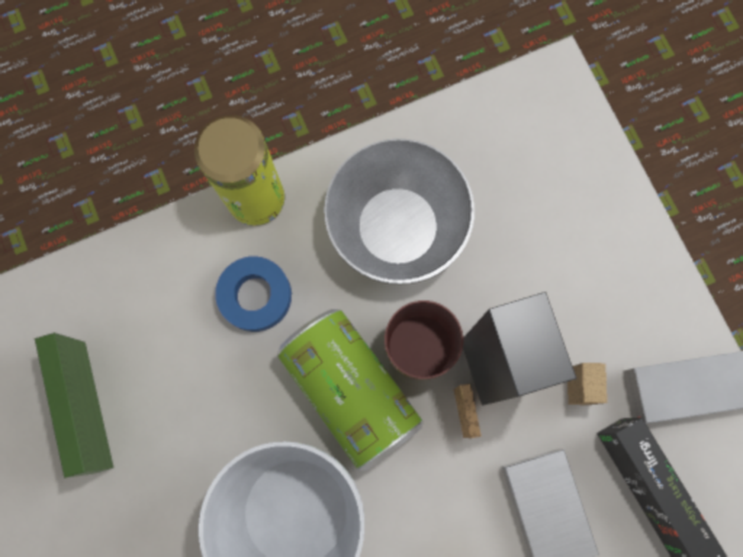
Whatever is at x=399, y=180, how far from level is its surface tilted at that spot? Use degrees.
45
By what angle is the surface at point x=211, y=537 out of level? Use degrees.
87
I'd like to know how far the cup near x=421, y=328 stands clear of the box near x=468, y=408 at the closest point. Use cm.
1.5
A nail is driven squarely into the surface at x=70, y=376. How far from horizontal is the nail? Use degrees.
1
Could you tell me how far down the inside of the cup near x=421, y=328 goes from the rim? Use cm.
5.9
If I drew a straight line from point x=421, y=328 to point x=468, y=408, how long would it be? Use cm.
9.2
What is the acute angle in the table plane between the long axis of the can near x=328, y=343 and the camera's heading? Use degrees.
33
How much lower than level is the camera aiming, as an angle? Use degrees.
79
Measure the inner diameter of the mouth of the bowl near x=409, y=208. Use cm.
12.1
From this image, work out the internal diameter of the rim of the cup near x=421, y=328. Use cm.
6.0
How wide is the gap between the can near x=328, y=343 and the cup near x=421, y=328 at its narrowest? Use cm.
0.7
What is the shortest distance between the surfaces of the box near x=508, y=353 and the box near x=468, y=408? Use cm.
1.0
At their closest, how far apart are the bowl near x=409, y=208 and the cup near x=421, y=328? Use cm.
1.7
